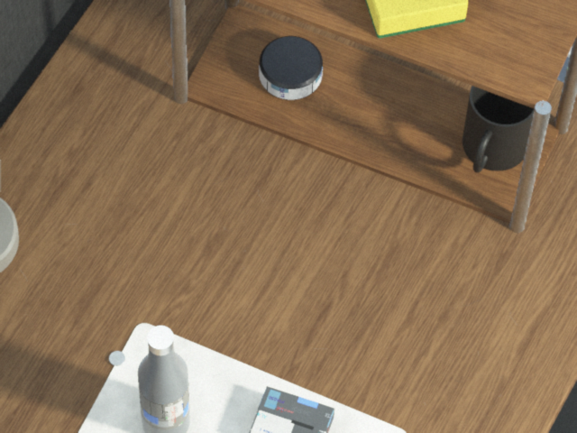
### Say the depth of the mug @ (495, 131).
Options: 288 centimeters | 480 centimeters
288 centimeters

### Say the depth of the point at (287, 76).
Options: 1145 centimeters | 585 centimeters | 2242 centimeters | 299 centimeters
299 centimeters

### Say the depth of the can @ (290, 68).
Options: 205 centimeters | 95 centimeters | 140 centimeters | 300 centimeters
300 centimeters

### Say the depth of the coin @ (117, 358).
Options: 282 centimeters | 133 centimeters
282 centimeters

### Say the depth of the bottle @ (163, 385).
Options: 264 centimeters | 852 centimeters | 474 centimeters | 147 centimeters
264 centimeters

